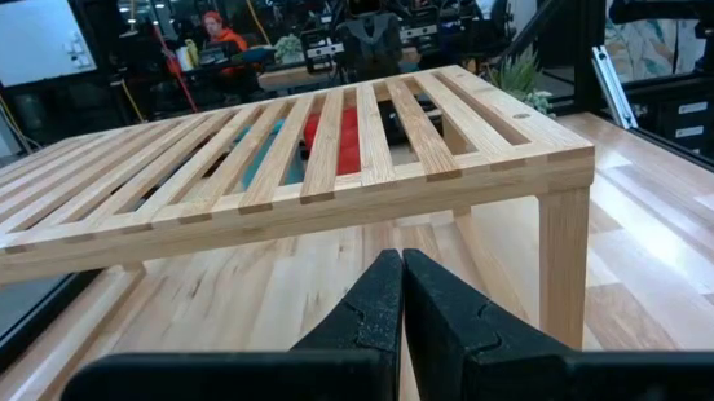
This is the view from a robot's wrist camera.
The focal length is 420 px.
I'd like the distance from the camera to pixel <476, 379>.
Answer: Pixel <476, 379> appears at a camera distance of 5.6 cm.
I'd like the distance from the camera to pixel <313, 268>.
Answer: Pixel <313, 268> appears at a camera distance of 48.4 cm.
I'd like the distance from the camera to pixel <220, 326>.
Answer: Pixel <220, 326> appears at a camera distance of 42.4 cm.
I'd like the distance from the camera to pixel <691, 155>.
Answer: Pixel <691, 155> appears at a camera distance of 54.4 cm.
